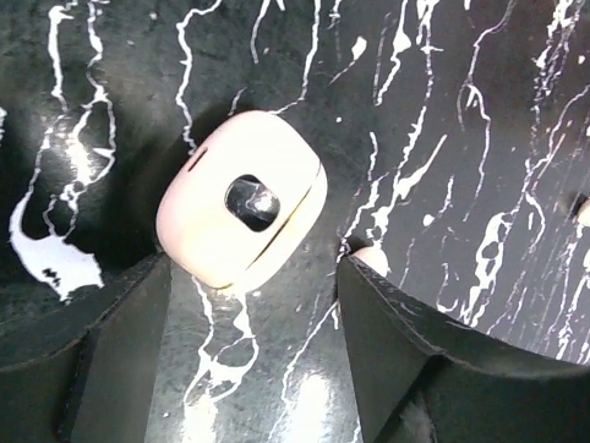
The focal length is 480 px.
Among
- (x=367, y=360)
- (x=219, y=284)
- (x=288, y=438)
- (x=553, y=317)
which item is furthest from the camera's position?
(x=553, y=317)

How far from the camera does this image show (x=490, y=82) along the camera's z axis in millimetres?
219

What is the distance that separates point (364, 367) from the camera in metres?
0.117

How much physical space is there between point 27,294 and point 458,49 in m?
0.184

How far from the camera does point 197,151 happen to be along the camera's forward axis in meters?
0.134

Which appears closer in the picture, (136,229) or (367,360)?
(367,360)

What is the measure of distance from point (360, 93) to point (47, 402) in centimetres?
14.6

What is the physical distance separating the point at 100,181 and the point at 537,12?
0.681 feet

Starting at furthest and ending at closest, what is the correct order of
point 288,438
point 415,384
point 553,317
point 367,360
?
1. point 553,317
2. point 288,438
3. point 367,360
4. point 415,384

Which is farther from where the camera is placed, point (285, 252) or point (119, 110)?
point (285, 252)

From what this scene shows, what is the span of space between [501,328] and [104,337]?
0.893 ft

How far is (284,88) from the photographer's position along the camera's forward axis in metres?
0.157

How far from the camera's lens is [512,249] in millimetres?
278

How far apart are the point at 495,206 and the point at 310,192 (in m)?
0.145

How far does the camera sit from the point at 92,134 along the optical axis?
125 millimetres

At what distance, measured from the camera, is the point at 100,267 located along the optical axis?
13.9cm

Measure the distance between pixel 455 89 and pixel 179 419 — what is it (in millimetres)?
174

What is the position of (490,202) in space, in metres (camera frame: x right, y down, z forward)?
(0.099, -0.010, 0.249)

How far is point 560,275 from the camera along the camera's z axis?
32.6cm

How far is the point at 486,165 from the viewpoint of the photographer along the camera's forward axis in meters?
0.237

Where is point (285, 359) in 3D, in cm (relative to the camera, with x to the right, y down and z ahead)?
(-0.4, 5.7, 20.0)

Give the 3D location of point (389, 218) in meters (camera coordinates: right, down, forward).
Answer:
(0.040, -0.001, 0.209)
